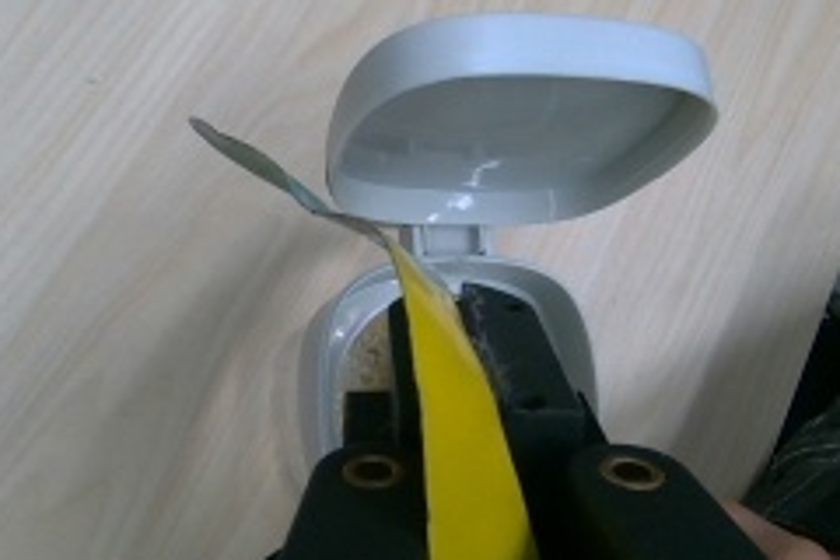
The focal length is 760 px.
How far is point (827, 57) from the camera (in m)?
0.37
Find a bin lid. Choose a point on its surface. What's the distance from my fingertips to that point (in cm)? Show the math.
Where the fingertips would meet: pixel (458, 344), depth ≈ 11.2 cm
Bin lid: pixel (516, 117), depth ≈ 15.6 cm
Ahead = object depth - fingertip depth = 15.6 - 11.2 = 4.4 cm
Right of the fingertips ≈ 1.6 cm
Down from the fingertips ≈ -4.4 cm
Distance = √(ahead² + right² + down²) = √(4.4² + 1.6² + (-4.4)²) = 6.4 cm
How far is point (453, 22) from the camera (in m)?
0.12
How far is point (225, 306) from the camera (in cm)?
28.4
